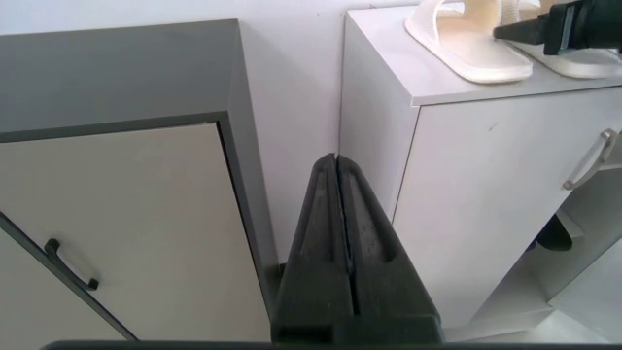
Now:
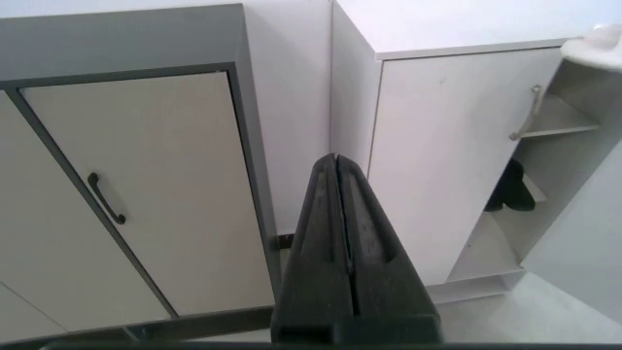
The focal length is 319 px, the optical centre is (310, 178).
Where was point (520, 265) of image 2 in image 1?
[548, 304]
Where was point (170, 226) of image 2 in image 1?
[153, 286]
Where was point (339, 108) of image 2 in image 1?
[352, 139]
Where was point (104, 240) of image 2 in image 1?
[75, 304]
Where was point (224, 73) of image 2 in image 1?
[213, 124]
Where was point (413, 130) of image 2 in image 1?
[449, 181]
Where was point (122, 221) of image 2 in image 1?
[95, 286]
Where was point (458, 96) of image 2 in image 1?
[508, 143]
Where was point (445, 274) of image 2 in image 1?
[468, 318]
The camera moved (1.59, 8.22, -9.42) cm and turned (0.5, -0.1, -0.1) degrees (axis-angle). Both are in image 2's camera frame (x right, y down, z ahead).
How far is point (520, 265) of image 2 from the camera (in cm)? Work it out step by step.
In image 1: (548, 304)
Lens distortion: small
Corrected for the turn = (548, 304) rotated by (-0.5, 0.1, 0.1) degrees = (549, 308)
Disparity in y = 308 - 265 = 43 px
Pixels from centre = 308 - 178 = 130 px
Depth = (focal length · move down - pixels from centre · move ahead) / disparity = (319 · 8.22 - 130 · (-9.42)) / 43 = (2622.18 - (-1224.6)) / 43 = 3846.78 / 43 = 89.5 cm
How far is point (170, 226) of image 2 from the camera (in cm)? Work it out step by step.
In image 1: (153, 286)
Lens distortion: small
Corrected for the turn = (153, 286) rotated by (-0.5, 0.1, 0.1) degrees = (153, 289)
Disparity in y = 289 - 226 = 63 px
Pixels from centre = 289 - 178 = 111 px
Depth = (focal length · move down - pixels from centre · move ahead) / disparity = (319 · 8.22 - 111 · (-9.42)) / 63 = (2622.18 - (-1045.62)) / 63 = 3667.8 / 63 = 58.2 cm
